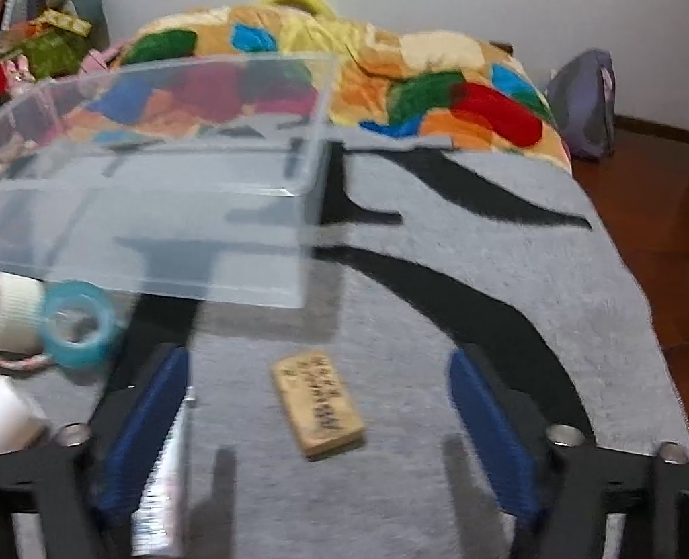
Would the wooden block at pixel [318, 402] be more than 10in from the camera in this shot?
no
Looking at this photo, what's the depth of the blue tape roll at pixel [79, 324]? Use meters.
0.183m
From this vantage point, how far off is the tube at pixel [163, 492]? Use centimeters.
12.0cm
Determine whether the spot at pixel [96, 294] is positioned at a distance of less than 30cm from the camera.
yes
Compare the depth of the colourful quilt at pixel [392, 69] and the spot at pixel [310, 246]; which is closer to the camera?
the spot at pixel [310, 246]
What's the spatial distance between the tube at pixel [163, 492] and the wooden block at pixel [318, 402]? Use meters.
0.066m
